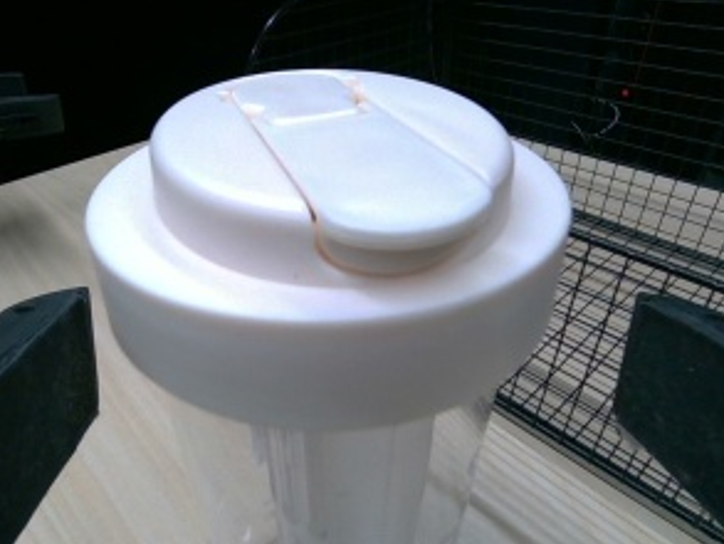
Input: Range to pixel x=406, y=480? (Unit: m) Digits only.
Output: 0.10
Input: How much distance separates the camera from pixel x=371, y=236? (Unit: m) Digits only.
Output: 0.07
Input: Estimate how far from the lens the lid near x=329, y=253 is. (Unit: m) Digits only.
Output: 0.07
